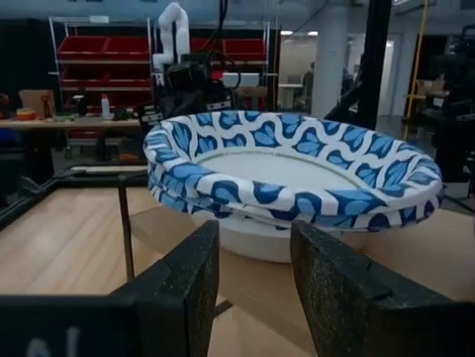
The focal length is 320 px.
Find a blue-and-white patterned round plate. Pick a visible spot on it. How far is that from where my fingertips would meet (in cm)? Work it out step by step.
Where the fingertips would meet: at (260, 238), depth ≈ 11.0 cm
Blue-and-white patterned round plate: at (286, 163), depth ≈ 28.0 cm
Forward = object depth − fingertip depth = 28.0 − 11.0 = 17.0 cm
Right of the fingertips ≈ 3.9 cm
Down from the fingertips ≈ -3.5 cm
Total distance = √(forward² + right² + down²) = √(17.0² + 3.9² + (-3.5)²) = 17.8 cm
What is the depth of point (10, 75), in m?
3.415
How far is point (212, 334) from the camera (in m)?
0.327
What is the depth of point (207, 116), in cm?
26.6
